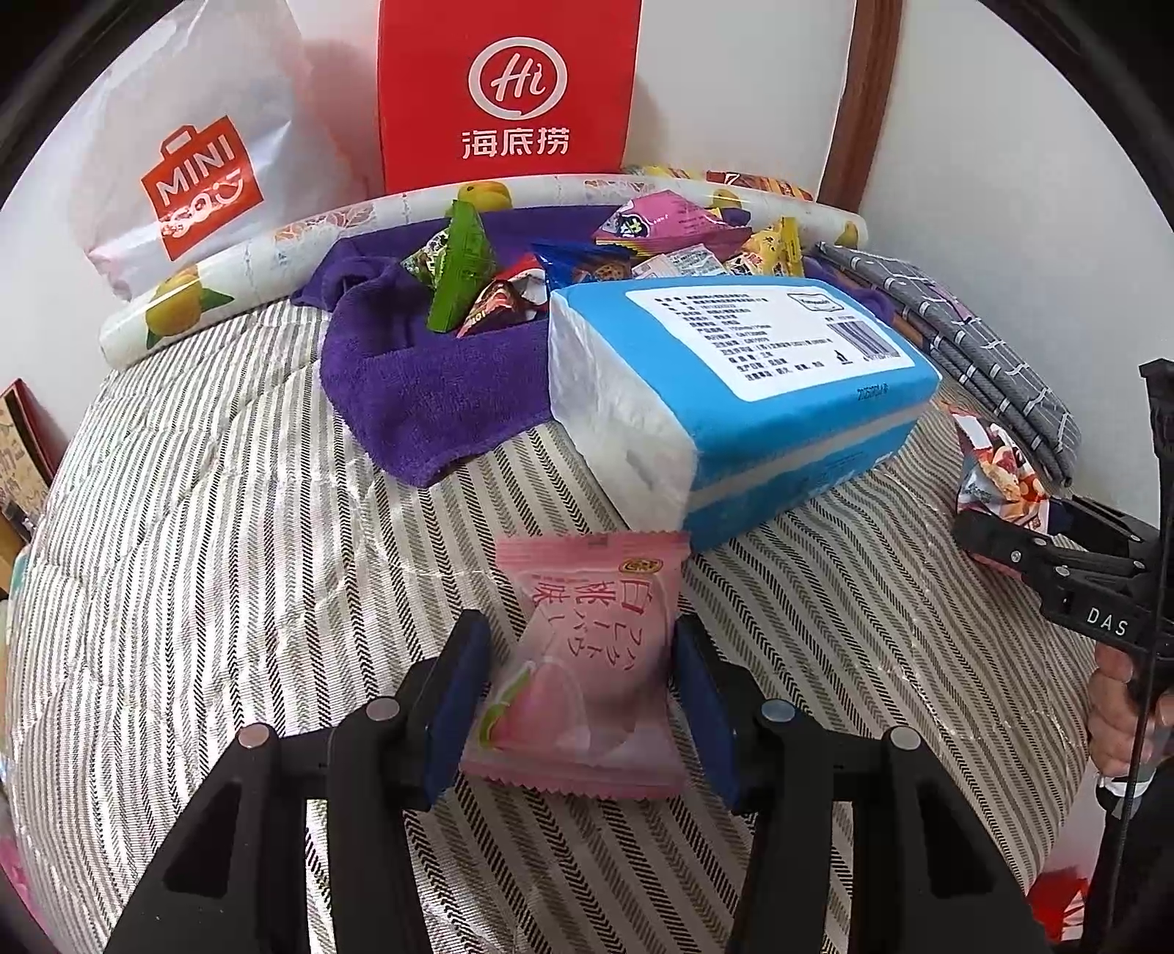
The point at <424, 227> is 3.4 cm above the bed.
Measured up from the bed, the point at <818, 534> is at 0.0 cm.
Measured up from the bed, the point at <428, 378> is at 3.4 cm.
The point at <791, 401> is 5.6 cm above the bed.
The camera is 12.1 cm above the bed.
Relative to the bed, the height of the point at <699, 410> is 5.6 cm.
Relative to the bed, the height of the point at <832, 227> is 3.9 cm.
